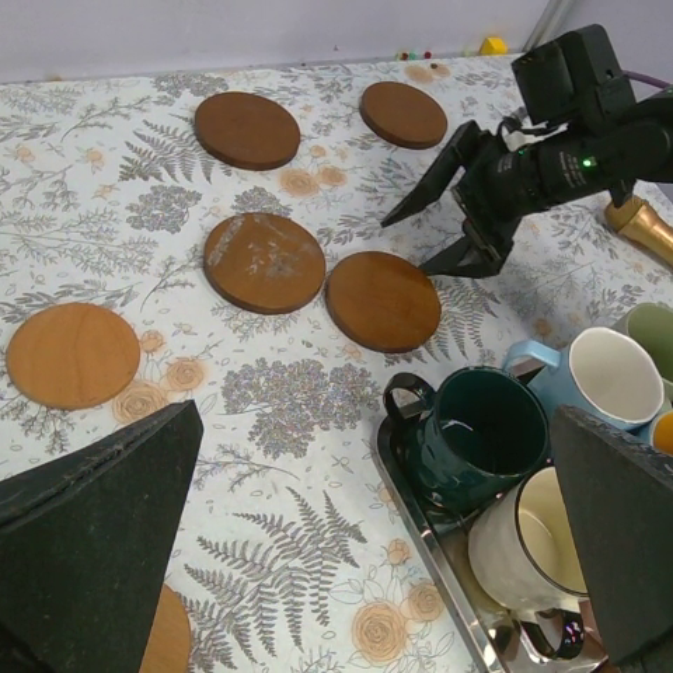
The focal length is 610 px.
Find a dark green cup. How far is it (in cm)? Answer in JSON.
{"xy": [476, 438], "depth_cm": 50.0}
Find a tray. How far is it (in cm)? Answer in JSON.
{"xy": [446, 546], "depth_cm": 45.7}
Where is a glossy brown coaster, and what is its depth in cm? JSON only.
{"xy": [380, 293], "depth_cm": 56.2}
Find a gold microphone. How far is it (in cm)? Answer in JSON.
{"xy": [637, 220], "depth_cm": 71.0}
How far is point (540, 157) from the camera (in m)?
0.480
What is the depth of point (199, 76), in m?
0.663
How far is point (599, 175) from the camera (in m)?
0.455
